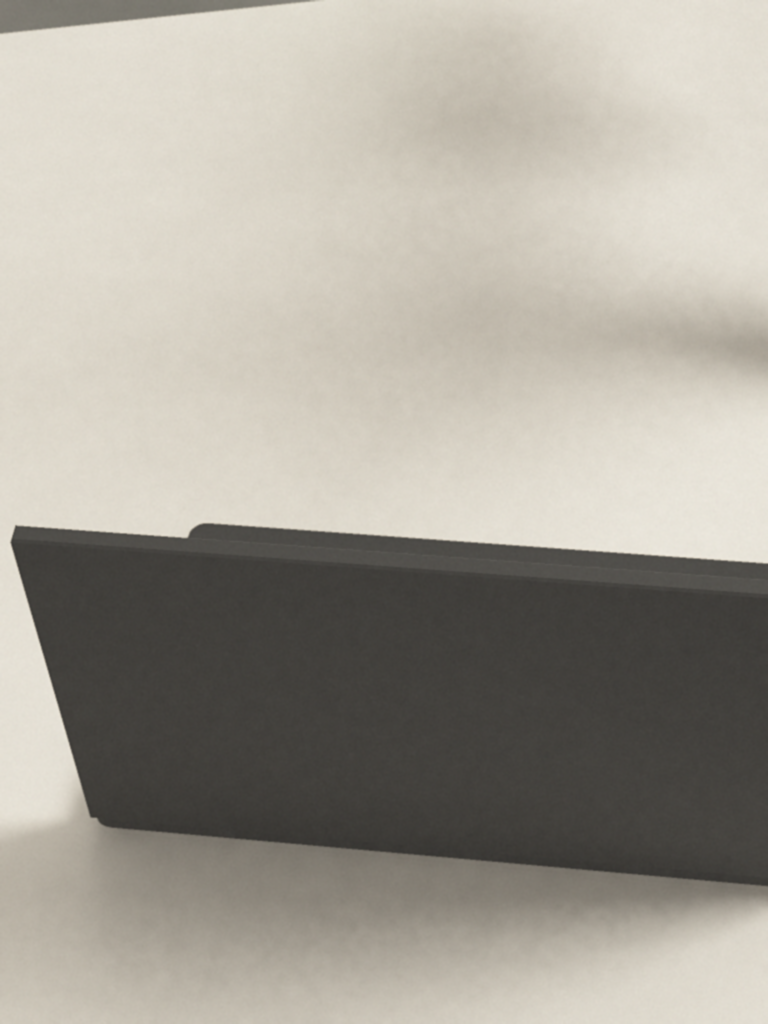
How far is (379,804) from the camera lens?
912mm

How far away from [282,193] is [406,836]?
60.5 centimetres

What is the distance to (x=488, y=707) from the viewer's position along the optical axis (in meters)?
0.847

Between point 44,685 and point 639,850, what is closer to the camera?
point 639,850

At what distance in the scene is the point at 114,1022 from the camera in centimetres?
87.0

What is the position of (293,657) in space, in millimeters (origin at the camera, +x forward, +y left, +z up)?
(838, 34, -55)

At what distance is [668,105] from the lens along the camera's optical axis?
151.9 cm

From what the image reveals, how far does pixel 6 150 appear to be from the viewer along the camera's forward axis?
58.23 inches

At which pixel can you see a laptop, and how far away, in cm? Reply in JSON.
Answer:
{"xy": [413, 694], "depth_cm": 84.6}

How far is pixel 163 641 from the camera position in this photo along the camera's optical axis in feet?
2.758

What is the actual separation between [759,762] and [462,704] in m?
0.116

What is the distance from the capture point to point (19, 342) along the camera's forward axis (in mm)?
1282

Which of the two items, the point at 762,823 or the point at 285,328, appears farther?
the point at 285,328

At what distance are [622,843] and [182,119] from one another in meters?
0.761

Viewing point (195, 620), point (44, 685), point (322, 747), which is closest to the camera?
point (195, 620)

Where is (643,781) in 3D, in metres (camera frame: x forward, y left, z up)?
(0.873, -0.102, -0.106)

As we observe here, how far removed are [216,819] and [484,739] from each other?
13.9cm

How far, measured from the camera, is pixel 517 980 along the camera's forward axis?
0.885 m
